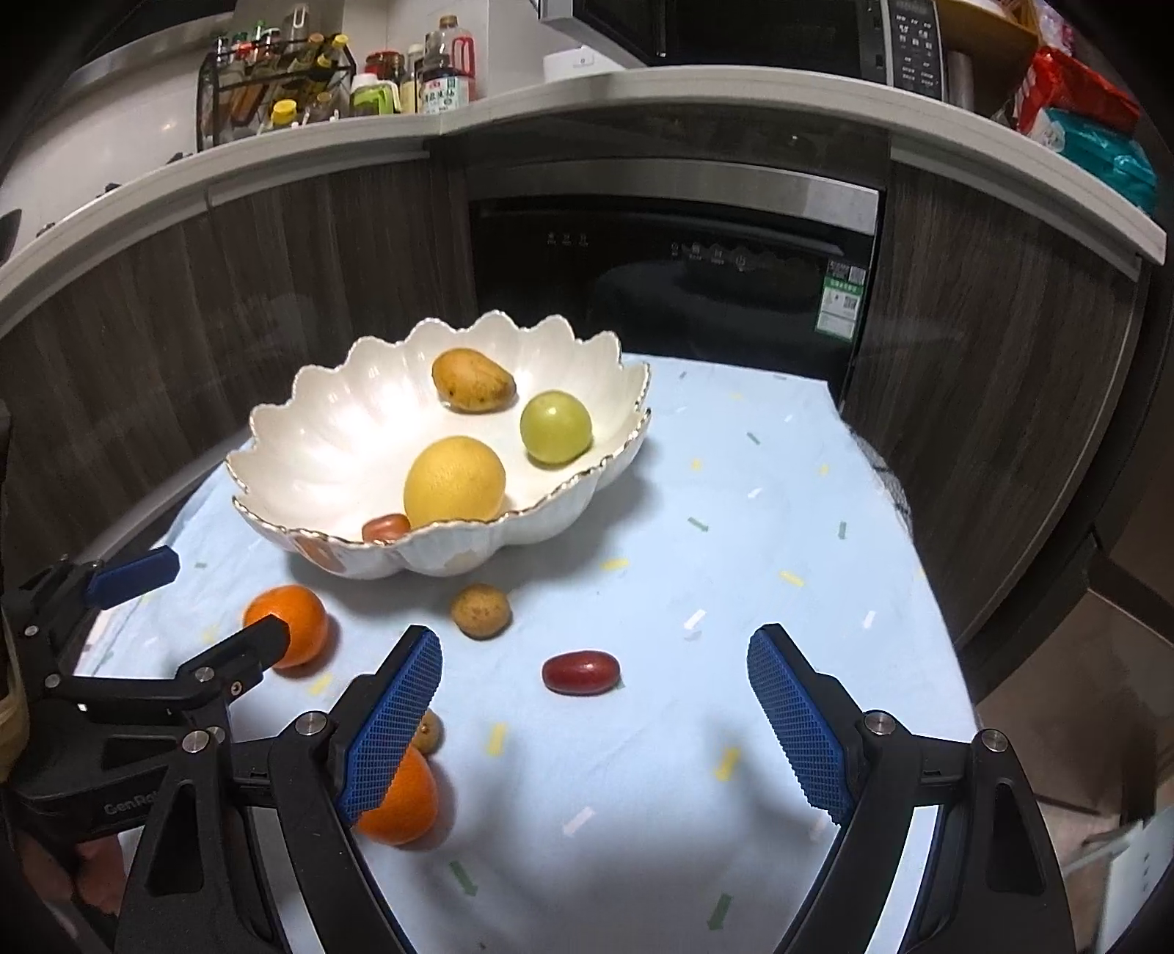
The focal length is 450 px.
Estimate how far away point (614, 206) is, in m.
0.47
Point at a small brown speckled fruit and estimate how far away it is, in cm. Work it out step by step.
Pixel: (478, 610)
Opposite edges: (464, 589), (499, 632)
Size in pixels = √((499 − 464)² + (632 − 589)²) = 55 px
Physical size ≈ 2.6 cm
Depth = focal length × physical size ÷ size in pixels = 450 × 2.6 ÷ 55 = 21.3 cm
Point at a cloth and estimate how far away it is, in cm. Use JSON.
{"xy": [646, 816], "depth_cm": 14.1}
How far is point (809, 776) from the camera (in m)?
0.07
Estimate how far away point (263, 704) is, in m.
0.17
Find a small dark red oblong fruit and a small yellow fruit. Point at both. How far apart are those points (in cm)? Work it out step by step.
Small dark red oblong fruit: pixel (588, 671), depth ≈ 17.9 cm
Small yellow fruit: pixel (458, 475), depth ≈ 22.2 cm
Difference across the image ≈ 10.7 cm
Depth difference = 22.2 − 17.9 = 4.3 cm
Distance = √(difference across the image² + depth difference²) = √(10.7² + 4.3²) = 11.5 cm
